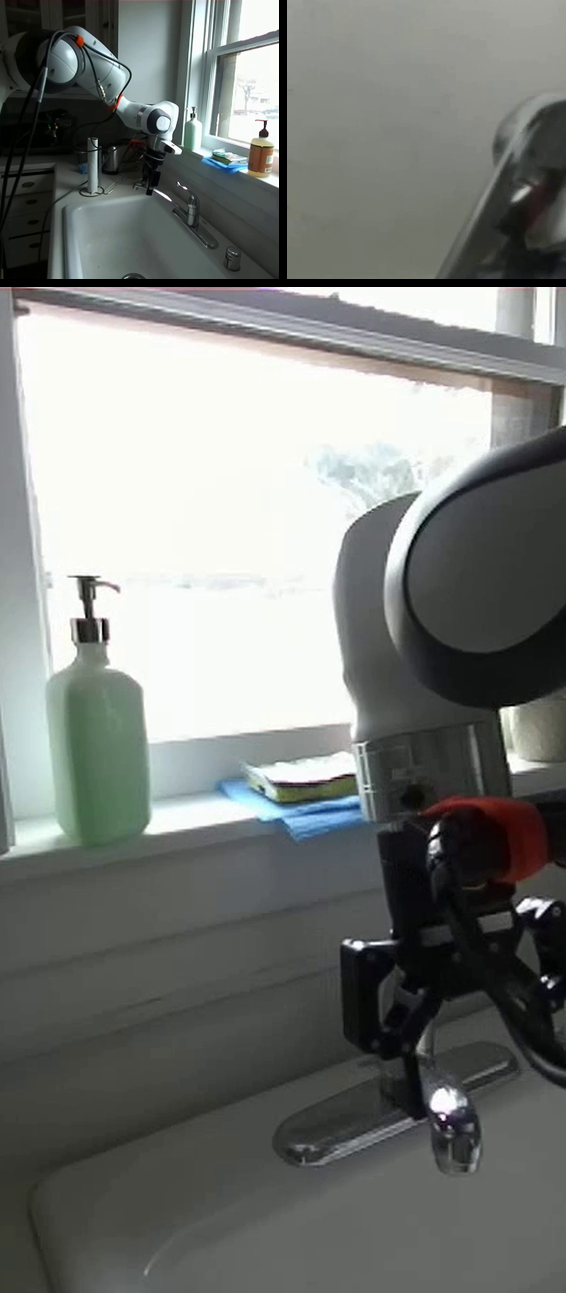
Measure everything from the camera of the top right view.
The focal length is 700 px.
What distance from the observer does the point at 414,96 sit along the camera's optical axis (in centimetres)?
50.5

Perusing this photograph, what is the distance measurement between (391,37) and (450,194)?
0.116m

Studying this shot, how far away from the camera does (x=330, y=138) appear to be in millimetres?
497

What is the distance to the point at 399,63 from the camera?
503 millimetres

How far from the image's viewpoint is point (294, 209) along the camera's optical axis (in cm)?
49.3

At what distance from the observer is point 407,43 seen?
50.3 cm

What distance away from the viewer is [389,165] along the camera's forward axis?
50.4 centimetres

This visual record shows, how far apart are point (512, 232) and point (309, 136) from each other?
1.156 ft

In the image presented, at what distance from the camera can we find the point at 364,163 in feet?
1.644

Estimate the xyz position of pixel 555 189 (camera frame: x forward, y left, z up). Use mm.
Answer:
(158, -26, -11)

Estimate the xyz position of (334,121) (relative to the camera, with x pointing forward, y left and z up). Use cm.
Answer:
(49.7, 6.4, 1.3)

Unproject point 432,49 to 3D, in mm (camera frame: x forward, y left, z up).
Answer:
(505, -2, 61)

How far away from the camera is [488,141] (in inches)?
20.18

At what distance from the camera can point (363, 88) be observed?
0.500m
